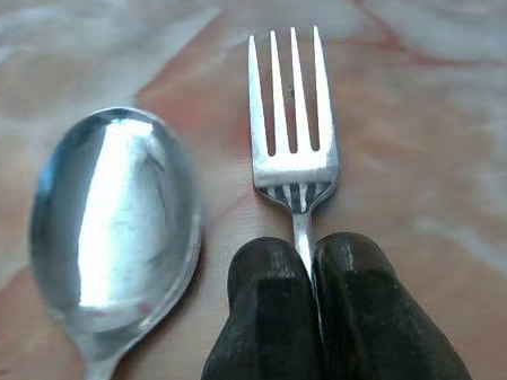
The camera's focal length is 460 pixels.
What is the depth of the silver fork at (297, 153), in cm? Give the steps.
Physical size ≈ 2.4 cm
Opposite edges: (252, 156), (336, 152)
Size in the image = √((336 - 252)² + (156 - 152)²) = 84 px
Depth = focal length × physical size / size in the image = 460 × 2.4 / 84 = 13.1 cm
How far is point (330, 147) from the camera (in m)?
0.132
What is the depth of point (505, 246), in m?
0.114
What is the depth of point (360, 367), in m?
0.062
